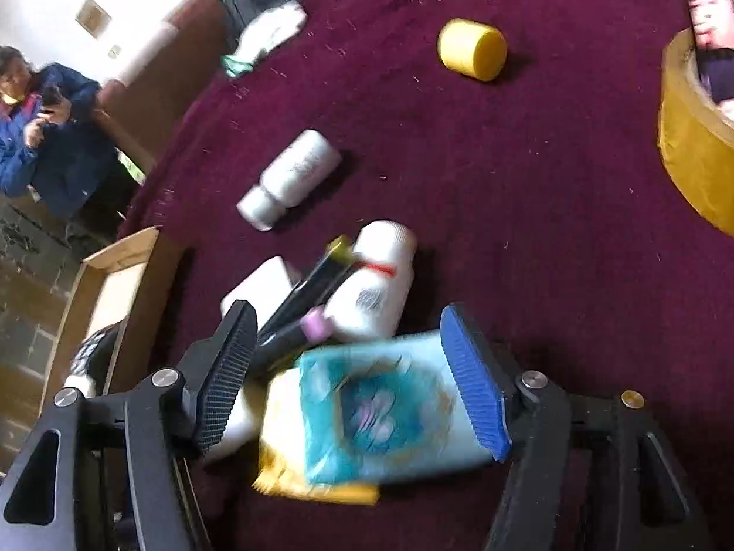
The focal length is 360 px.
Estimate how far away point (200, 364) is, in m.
0.082
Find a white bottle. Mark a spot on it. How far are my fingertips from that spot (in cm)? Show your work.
Where the fingertips would meet: at (355, 324), depth ≈ 12.9 cm
White bottle: at (366, 308), depth ≈ 15.3 cm
Forward = object depth - fingertip depth = 15.3 - 12.9 = 2.4 cm
Right of the fingertips ≈ 0.5 cm
Down from the fingertips ≈ -0.1 cm
Straight-line distance = √(forward² + right² + down²) = √(2.4² + 0.5² + (-0.1)²) = 2.5 cm
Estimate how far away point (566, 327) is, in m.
0.129
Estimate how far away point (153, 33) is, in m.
1.353
